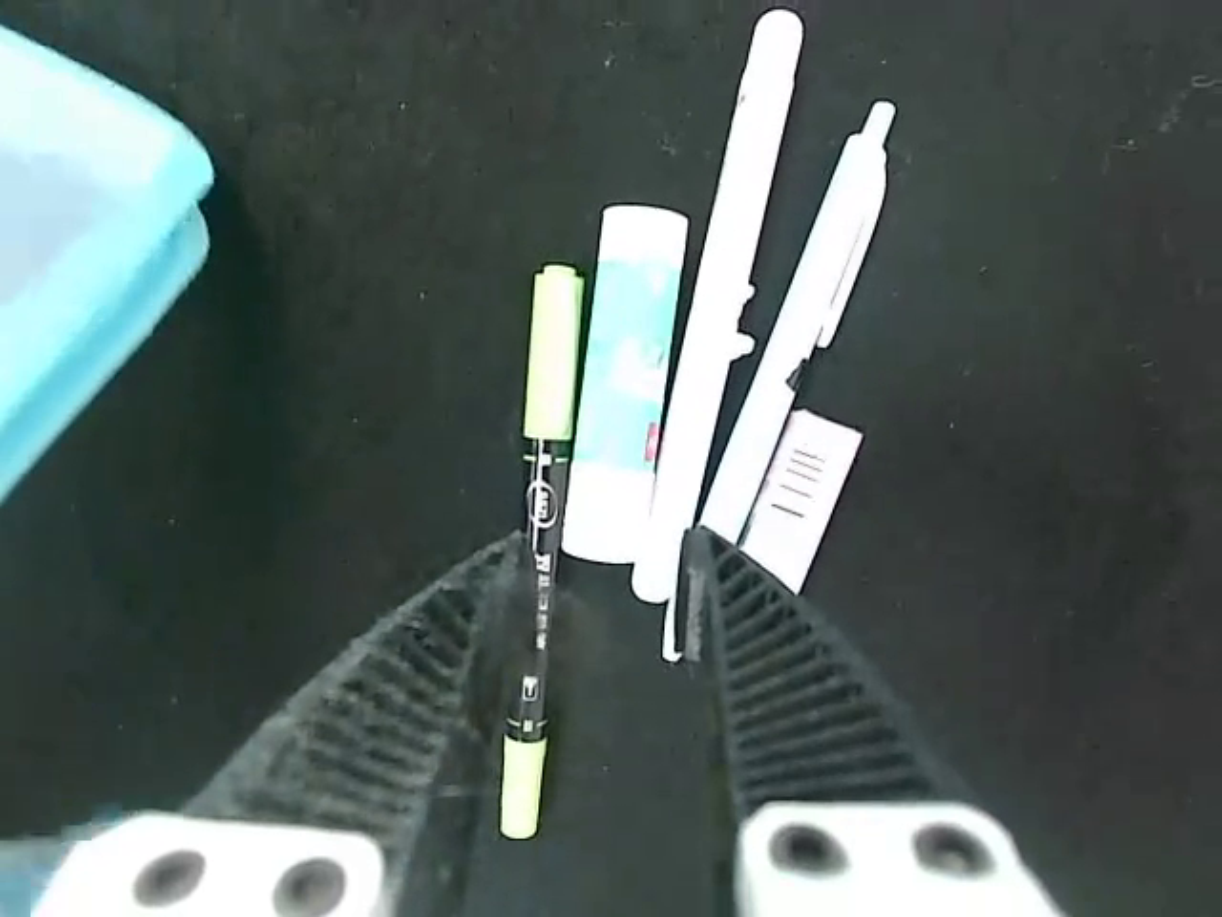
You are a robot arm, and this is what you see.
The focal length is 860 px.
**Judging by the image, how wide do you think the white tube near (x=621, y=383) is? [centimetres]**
2.0 cm.

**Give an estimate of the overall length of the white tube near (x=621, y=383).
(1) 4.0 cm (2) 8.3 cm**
(2) 8.3 cm

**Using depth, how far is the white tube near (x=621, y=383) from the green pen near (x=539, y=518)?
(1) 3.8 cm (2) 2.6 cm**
(1) 3.8 cm

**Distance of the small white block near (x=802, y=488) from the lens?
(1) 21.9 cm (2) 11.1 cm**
(1) 21.9 cm

